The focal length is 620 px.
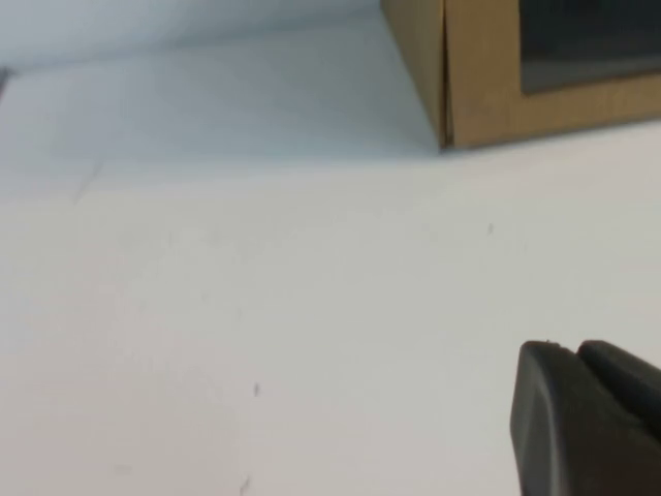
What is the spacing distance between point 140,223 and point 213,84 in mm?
214

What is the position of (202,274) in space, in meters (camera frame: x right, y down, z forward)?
(-0.069, 0.010, 0.358)

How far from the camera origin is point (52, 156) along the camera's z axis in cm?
50.1

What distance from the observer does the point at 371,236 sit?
365 millimetres

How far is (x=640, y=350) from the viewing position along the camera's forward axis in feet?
0.899

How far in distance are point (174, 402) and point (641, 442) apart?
0.240 metres

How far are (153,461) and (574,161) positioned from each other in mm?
300

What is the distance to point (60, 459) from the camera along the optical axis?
274 mm

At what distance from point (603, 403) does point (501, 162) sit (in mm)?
335

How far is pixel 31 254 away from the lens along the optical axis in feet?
1.308

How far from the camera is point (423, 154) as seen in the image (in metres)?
0.427

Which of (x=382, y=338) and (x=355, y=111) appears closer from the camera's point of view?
(x=382, y=338)

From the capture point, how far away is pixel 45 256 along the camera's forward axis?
15.53 inches

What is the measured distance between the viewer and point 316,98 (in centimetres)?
52.0

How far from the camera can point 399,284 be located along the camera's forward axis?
0.329 meters

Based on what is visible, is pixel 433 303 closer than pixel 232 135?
Yes

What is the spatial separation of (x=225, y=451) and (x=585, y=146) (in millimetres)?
296

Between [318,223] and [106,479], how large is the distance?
0.186 m

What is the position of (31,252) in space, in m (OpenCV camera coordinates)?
(-0.186, -0.002, 0.401)

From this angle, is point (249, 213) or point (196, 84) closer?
point (249, 213)

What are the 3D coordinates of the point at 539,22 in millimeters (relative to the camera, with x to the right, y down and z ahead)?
(132, -143, 386)

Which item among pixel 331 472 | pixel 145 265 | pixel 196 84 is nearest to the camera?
pixel 331 472

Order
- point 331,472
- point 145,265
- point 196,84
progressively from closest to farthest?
point 331,472 < point 145,265 < point 196,84
